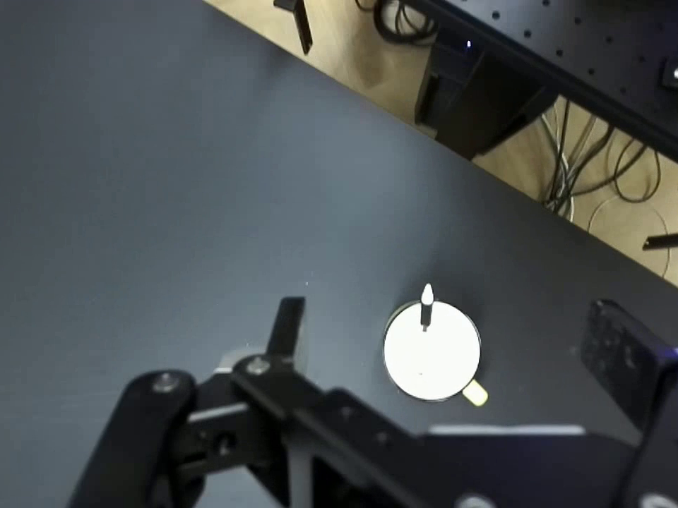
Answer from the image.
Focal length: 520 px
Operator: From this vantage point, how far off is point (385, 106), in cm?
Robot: 136.9 cm
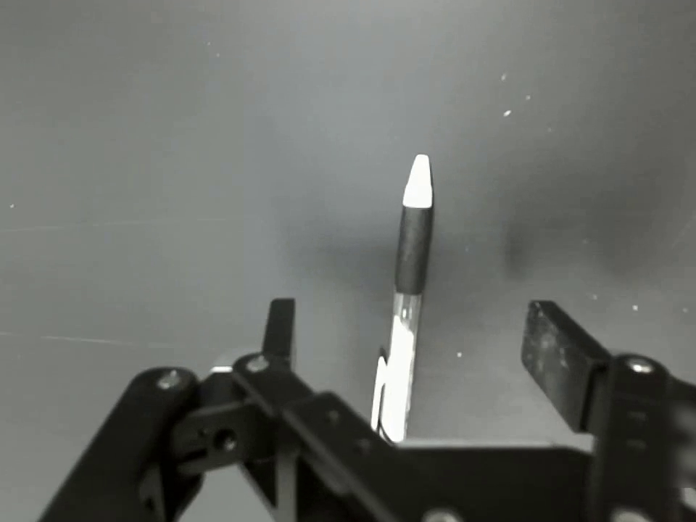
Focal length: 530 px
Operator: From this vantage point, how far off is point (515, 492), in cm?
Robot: 8.7 cm
